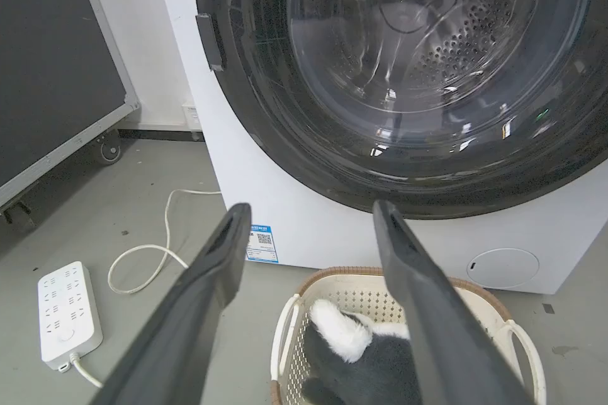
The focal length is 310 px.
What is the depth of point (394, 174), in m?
0.406
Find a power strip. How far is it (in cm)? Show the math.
Position in the image: (67, 306)
Opposite edges: (39, 323), (96, 311)
Apparent size = √((96 − 39)² + (323 − 311)²) = 58 px
Real size ≈ 11.2 cm
Depth = focal length × real size ÷ apparent size = 310 × 11.2 ÷ 58 = 59.9 cm
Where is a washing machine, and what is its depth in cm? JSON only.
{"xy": [464, 95], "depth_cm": 39.8}
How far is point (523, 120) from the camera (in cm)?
34.4
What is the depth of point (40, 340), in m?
0.580
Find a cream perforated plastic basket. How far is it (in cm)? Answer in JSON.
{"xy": [347, 284], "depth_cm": 48.5}
